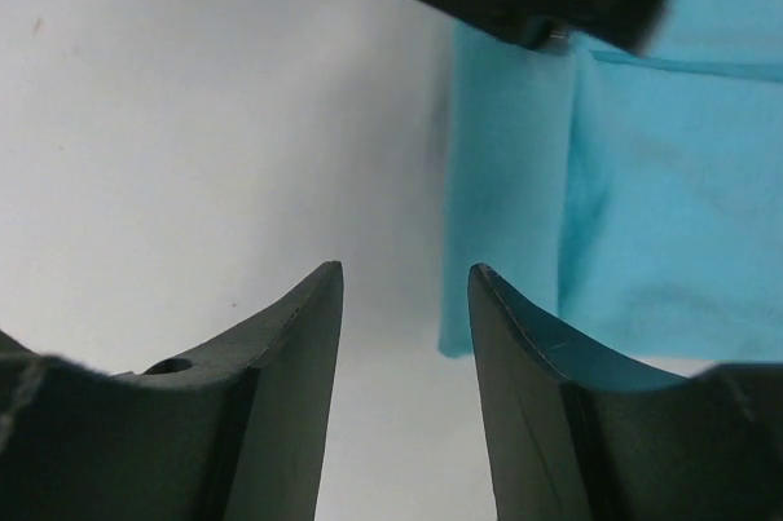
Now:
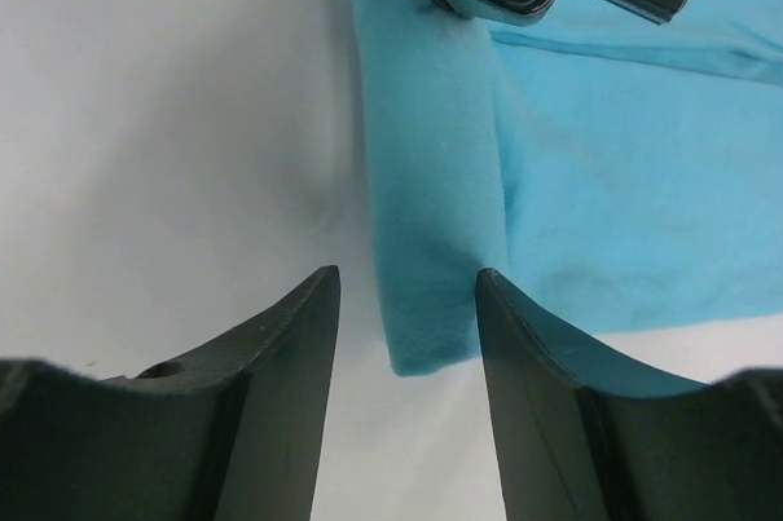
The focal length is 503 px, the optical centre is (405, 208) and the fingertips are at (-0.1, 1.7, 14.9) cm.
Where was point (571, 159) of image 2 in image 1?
[675, 176]
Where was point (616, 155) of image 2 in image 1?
[731, 174]
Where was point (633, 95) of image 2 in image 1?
[756, 113]
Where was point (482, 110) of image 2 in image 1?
[556, 125]
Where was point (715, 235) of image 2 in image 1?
out of view
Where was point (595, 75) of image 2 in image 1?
[709, 93]
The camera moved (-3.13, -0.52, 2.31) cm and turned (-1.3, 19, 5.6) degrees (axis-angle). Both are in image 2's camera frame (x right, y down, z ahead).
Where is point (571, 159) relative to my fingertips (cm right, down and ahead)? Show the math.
In image 1: (675, 176)
Lens distortion: small
Corrected for the turn = (675, 176) rotated by (1.3, -19, -5.6) degrees = (483, 153)
Parallax in x = 483 − 571 = -88 px
Pixels from centre = 483 − 405 = 78 px
Depth = (focal length × move right − pixels from centre × move ahead) / parallax = (503 × (-3.13) − 78 × 2.31) / (-88) = (-1574.39 − 180.18) / (-88) = -1754.57 / (-88) = 19.9 cm
Right of the camera = (x − centre x) × depth / focal length = (571 − 405) × 19.9 / 503 = 6.6 cm
Down from the camera = (y − centre y) × depth / focal length = (159 − 208) × 19.9 / 503 = -1.9 cm
Offset = (right, down, depth) − fingertips = (6.6, -1.9, 19.9) − (-0.1, 1.7, 14.9) = (6.7, -3.6, 5.0) cm
Is that point where the fingertips would close? no
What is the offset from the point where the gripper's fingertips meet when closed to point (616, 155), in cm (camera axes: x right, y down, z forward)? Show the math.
In image 1: (731, 174)
Lens distortion: small
Corrected for the turn = (731, 174) rotated by (1.3, -19, -5.6) degrees = (526, 148)
Parallax in x = 526 − 616 = -90 px
Pixels from centre = 526 − 405 = 121 px
Depth = (focal length × move right − pixels from centre × move ahead) / parallax = (503 × (-3.13) − 121 × 2.31) / (-90) = (-1574.39 − 279.51) / (-90) = -1853.9 / (-90) = 20.6 cm
Right of the camera = (x − centre x) × depth / focal length = (616 − 405) × 20.6 / 503 = 8.6 cm
Down from the camera = (y − centre y) × depth / focal length = (155 − 208) × 20.6 / 503 = -2.2 cm
Offset = (right, down, depth) − fingertips = (8.6, -2.2, 20.6) − (-0.1, 1.7, 14.9) = (8.7, -3.9, 5.7) cm
Is that point where the fingertips would close? no
